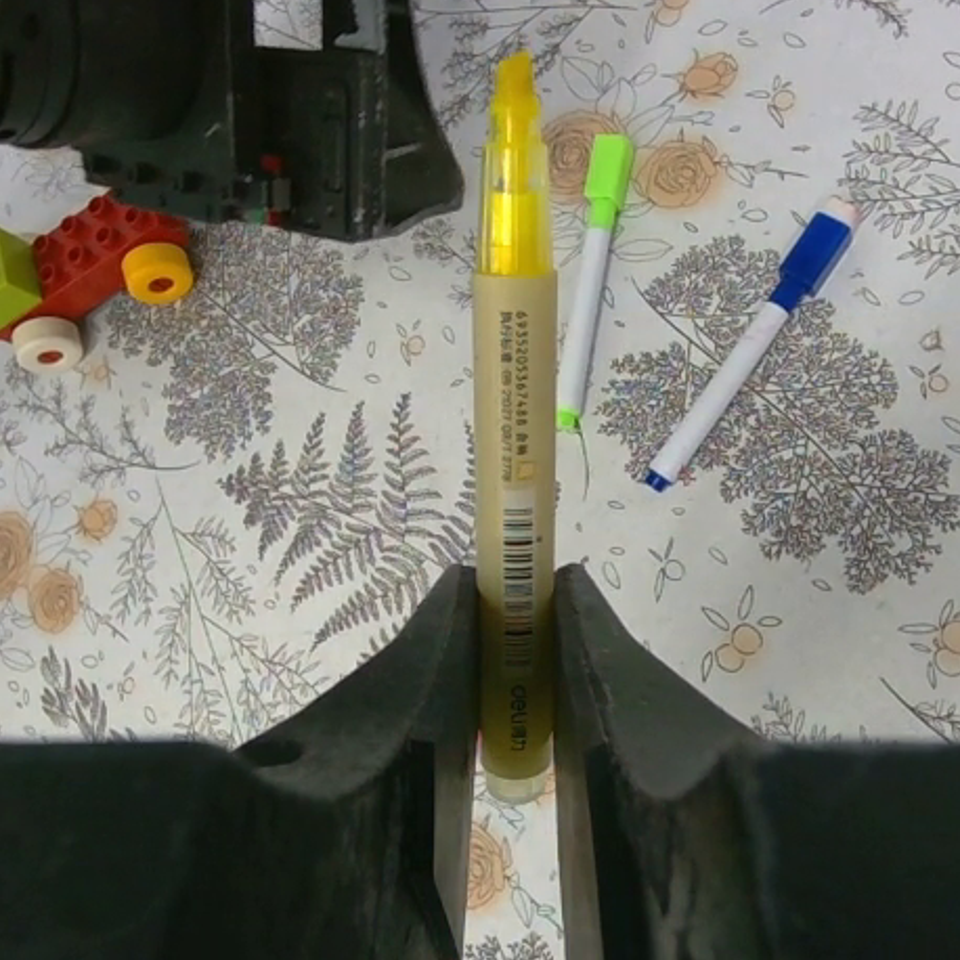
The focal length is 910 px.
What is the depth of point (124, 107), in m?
0.23
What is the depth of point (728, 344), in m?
0.30
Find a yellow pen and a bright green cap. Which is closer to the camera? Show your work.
Yellow pen: pixel (514, 273), depth: about 11.2 cm
Bright green cap: pixel (613, 149), depth: about 32.2 cm
Comparison: 11.2 < 32.2
Answer: yellow pen
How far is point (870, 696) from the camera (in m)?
0.27
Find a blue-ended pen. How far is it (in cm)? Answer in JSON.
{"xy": [816, 252], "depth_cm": 29.0}
